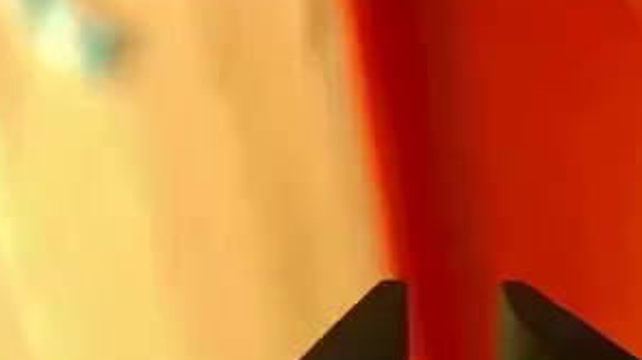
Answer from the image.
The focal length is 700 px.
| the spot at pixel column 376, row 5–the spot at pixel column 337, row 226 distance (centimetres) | 9.1 |
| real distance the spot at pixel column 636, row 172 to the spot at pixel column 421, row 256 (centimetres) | 8.5 |
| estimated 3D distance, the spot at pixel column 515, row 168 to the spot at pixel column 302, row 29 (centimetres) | 9.5 |
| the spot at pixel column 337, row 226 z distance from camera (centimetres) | 28.7 |
